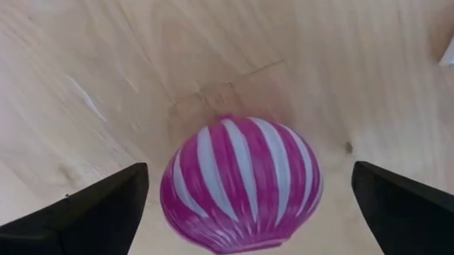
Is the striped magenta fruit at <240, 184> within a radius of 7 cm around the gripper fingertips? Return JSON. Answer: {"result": true}
